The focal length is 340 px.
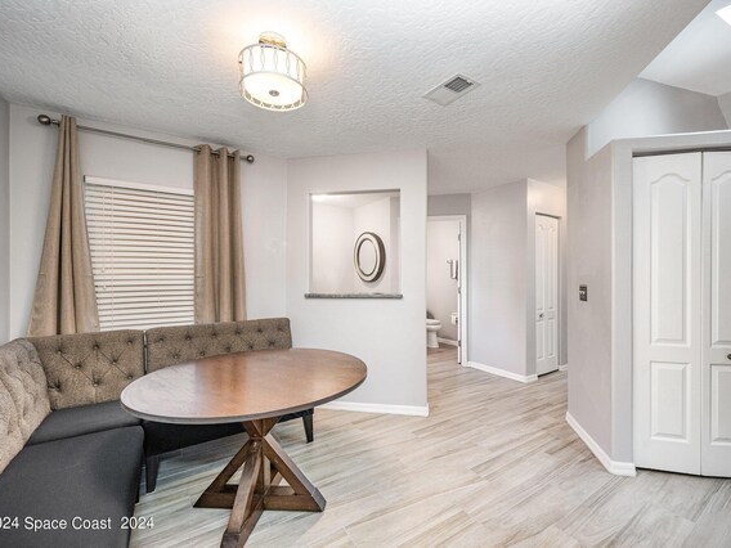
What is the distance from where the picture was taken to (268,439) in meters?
2.00

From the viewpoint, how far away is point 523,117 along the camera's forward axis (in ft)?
8.16

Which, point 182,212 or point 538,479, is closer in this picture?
point 538,479

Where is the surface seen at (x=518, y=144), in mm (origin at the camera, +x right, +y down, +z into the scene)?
(1409, -1187, 3024)

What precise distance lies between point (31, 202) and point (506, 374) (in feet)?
16.1

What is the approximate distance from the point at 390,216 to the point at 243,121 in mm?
2321

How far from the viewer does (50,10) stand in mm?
1579

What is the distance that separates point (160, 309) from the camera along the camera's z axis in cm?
291

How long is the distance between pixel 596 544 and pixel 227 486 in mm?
1960

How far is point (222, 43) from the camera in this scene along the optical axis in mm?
1742

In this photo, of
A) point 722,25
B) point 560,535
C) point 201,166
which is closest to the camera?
point 560,535

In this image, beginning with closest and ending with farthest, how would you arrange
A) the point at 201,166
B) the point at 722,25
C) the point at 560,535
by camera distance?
the point at 560,535, the point at 722,25, the point at 201,166

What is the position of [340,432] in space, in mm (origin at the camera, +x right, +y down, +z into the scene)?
(-199, 1316, 2802)

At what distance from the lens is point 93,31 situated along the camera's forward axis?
1.70 metres

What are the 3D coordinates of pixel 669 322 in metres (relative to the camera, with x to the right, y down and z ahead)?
(1.96, 0.31, 2.06)

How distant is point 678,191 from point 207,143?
3606 millimetres

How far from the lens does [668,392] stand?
6.75 ft

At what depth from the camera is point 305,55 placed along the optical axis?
1.83 meters

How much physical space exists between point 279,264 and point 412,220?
142 cm

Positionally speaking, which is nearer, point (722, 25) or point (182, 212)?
point (722, 25)

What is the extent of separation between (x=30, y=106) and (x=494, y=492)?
3957mm

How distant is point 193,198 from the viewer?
3.04 metres

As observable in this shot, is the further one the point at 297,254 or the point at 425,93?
the point at 297,254
